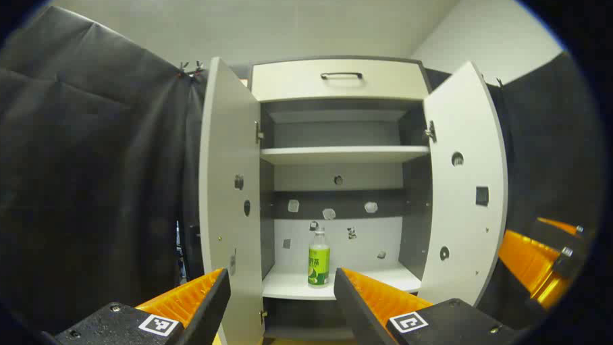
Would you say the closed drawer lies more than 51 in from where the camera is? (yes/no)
No
